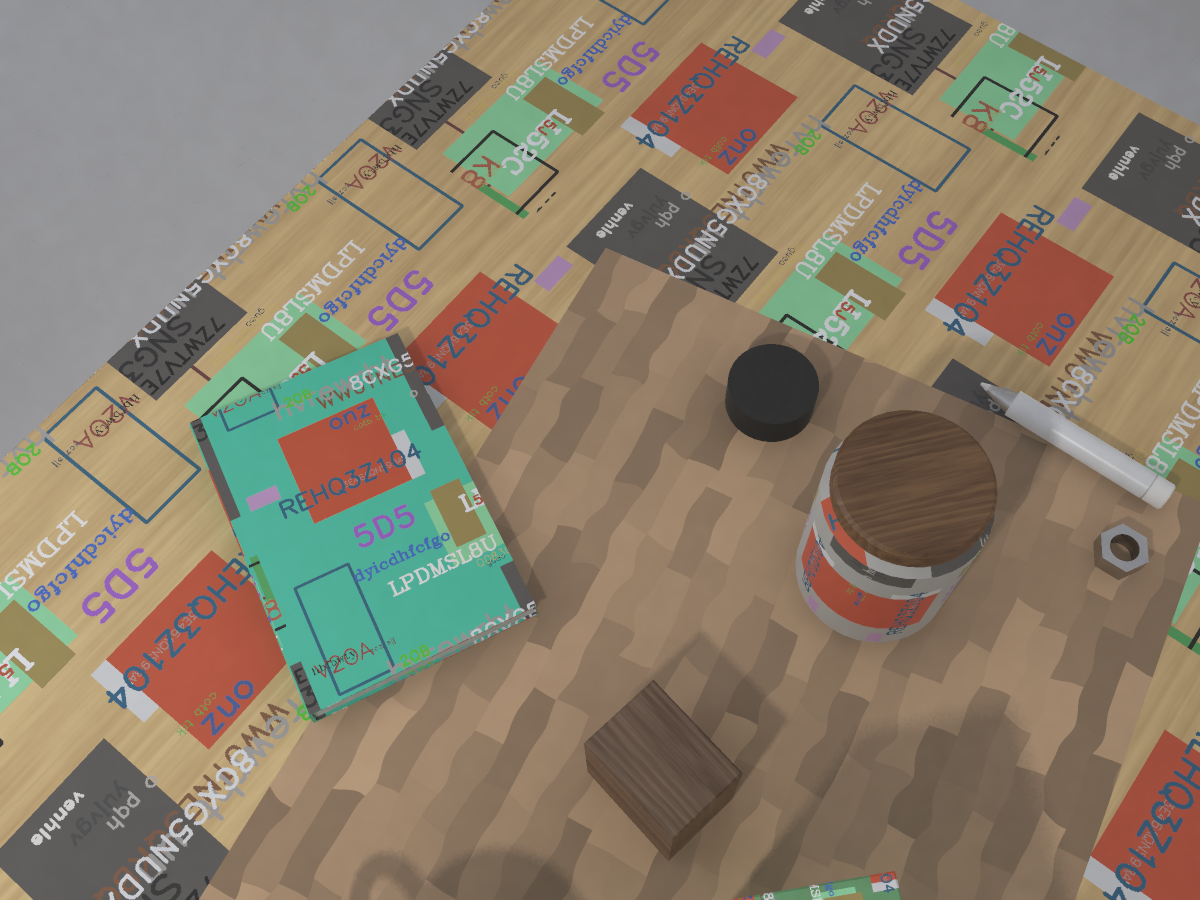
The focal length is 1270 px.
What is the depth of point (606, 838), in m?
0.672
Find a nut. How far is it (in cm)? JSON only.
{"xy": [1126, 540], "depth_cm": 73.1}
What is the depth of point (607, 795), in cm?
68.2
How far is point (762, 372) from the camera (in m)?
0.763
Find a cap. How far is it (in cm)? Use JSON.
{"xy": [771, 392], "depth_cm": 75.7}
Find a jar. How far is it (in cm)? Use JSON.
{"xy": [895, 524], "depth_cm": 60.7}
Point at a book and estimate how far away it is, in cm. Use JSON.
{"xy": [360, 526], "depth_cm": 73.5}
